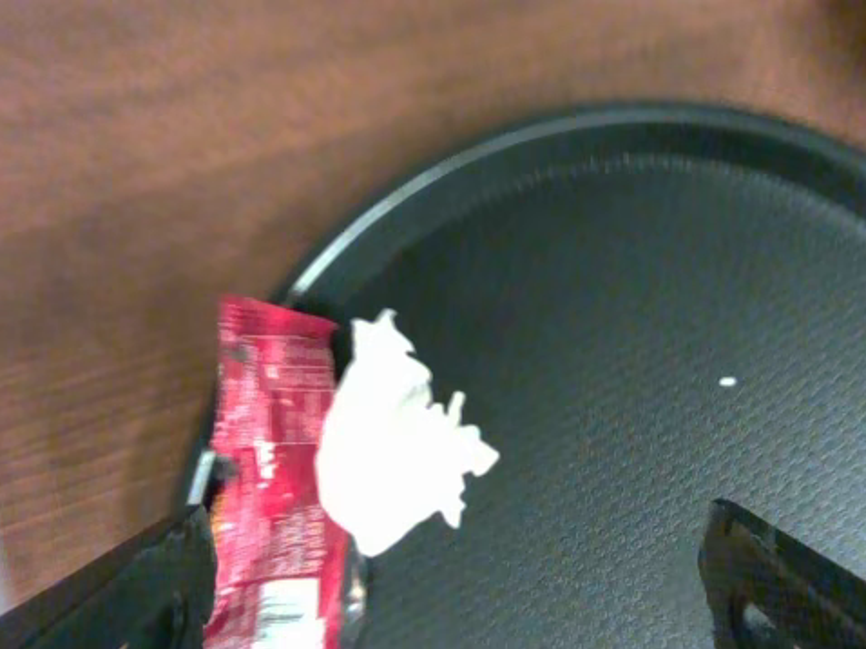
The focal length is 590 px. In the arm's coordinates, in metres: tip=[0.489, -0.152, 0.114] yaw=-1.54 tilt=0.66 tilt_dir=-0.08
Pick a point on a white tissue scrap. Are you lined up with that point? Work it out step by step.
White tissue scrap: at (397, 455)
Where the gripper would land if lowered vertically: (432, 491)
Offset right in the picture ~ -0.011 m
Offset up in the picture ~ 0.010 m
Picture right, in the arm's axes = (cos(yaw), sin(yaw)) = (cos(-1.54), sin(-1.54)) = (0.031, -1.000)
Picture up, in the arm's axes = (-sin(yaw), cos(yaw)) = (1.000, 0.031)
Move = offset right * picture right + offset up * picture up = -0.011 * (0.031, -1.000) + 0.010 * (1.000, 0.031) = (0.010, 0.011) m
New position = tip + move = (0.489, -0.152) + (0.010, 0.011) = (0.499, -0.141) m
Distance to move = sqrt(0.010**2 + 0.011**2) = 0.015 m
Lined up (within 0.02 m)? 0.015 < 0.02, so yes
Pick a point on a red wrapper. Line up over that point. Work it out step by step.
Red wrapper: at (281, 544)
Where the gripper would land if lowered vertically: (432, 491)
Offset right in the picture ~ -0.048 m
Offset up in the picture ~ -0.018 m
Picture right, in the arm's axes = (cos(yaw), sin(yaw)) = (cos(-1.54), sin(-1.54)) = (0.031, -1.000)
Picture up, in the arm's axes = (-sin(yaw), cos(yaw)) = (1.000, 0.031)
Move = offset right * picture right + offset up * picture up = -0.048 * (0.031, -1.000) + (-0.018) * (1.000, 0.031) = (-0.019, 0.047) m
New position = tip + move = (0.489, -0.152) + (-0.019, 0.047) = (0.470, -0.105) m
Distance to move = sqrt((-0.019)**2 + 0.047**2) = 0.051 m
Lined up already (within 0.02 m)? 0.051 >= 0.02, so no
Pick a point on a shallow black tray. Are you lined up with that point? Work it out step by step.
Shallow black tray: at (644, 252)
Where the gripper would land if lowered vertically: (432, 491)
Offset right in the picture ~ 0.085 m
Offset up in the picture ~ 0.091 m
Picture right, in the arm's axes = (cos(yaw), sin(yaw)) = (cos(-1.54), sin(-1.54)) = (0.031, -1.000)
Picture up, in the arm's axes = (-sin(yaw), cos(yaw)) = (1.000, 0.031)
Move = offset right * picture right + offset up * picture up = 0.085 * (0.031, -1.000) + 0.091 * (1.000, 0.031) = (0.094, -0.082) m
New position = tip + move = (0.489, -0.152) + (0.094, -0.082) = (0.583, -0.234) m
Distance to move = sqrt(0.094**2 + (-0.082)**2) = 0.125 m
Lined up (within 0.02 m)? 0.125 >= 0.02, so no
